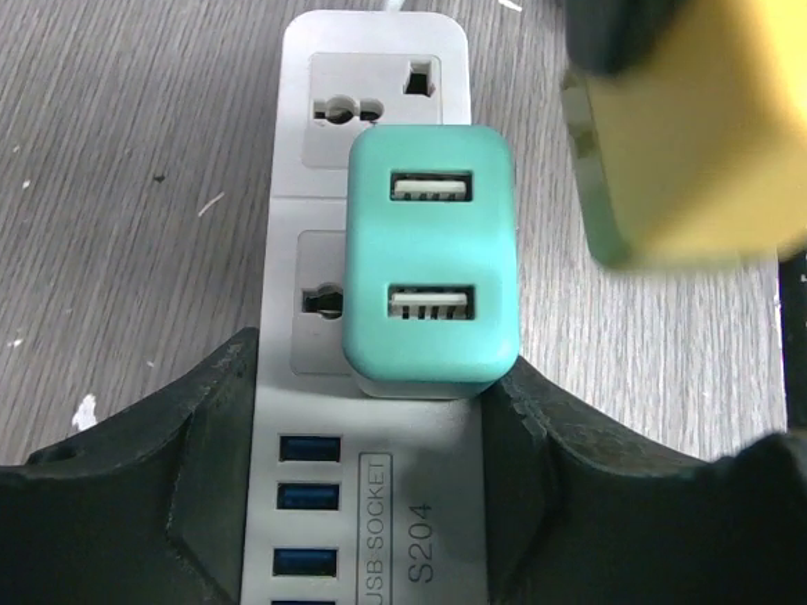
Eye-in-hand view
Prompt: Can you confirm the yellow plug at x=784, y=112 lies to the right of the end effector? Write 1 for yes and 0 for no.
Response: 1

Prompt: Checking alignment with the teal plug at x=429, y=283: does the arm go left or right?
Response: Right

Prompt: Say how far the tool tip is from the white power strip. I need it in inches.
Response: 3 inches

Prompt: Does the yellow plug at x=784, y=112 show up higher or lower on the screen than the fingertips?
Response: Higher

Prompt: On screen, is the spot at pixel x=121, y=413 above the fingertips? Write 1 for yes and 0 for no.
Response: 0

